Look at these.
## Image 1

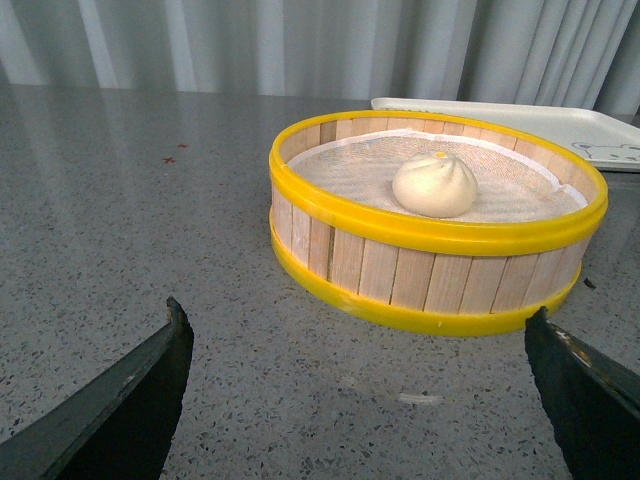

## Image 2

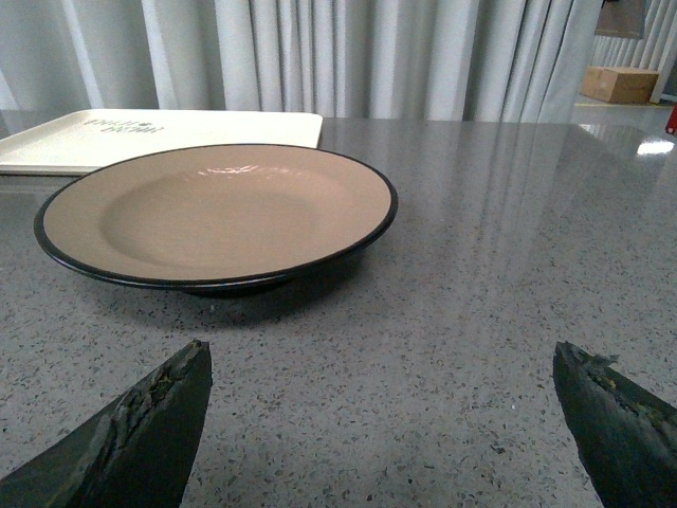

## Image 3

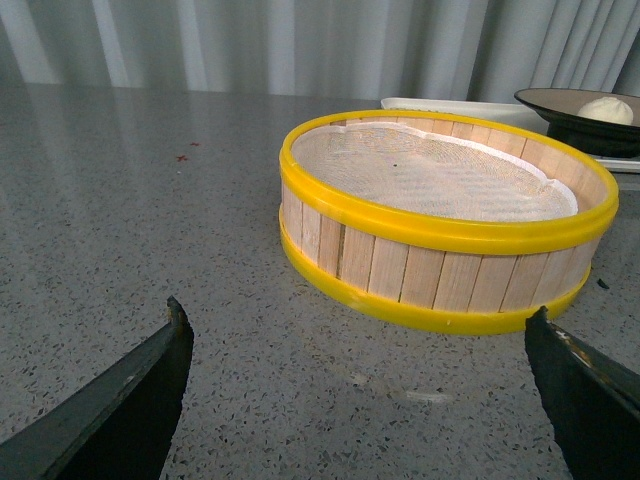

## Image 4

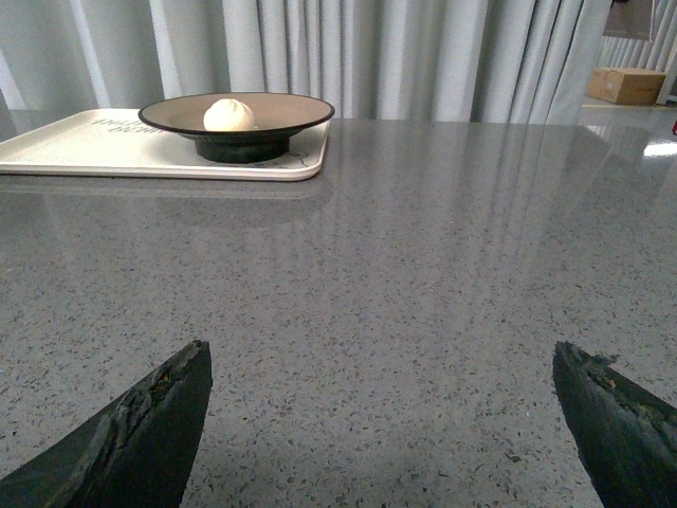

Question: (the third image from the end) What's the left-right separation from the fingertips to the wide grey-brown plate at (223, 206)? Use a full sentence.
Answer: The TCP must translate sideways to align with the wide grey-brown plate at (223, 206), by 0.099 m to the left.

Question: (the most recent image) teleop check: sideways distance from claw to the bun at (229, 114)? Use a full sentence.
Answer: The side offset from the fingertips to the bun at (229, 114) works out to 0.131 m to the left.

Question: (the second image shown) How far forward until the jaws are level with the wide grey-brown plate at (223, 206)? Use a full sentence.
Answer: The remaining forward travel before the fingers are even with the wide grey-brown plate at (223, 206) is 0.231 m.

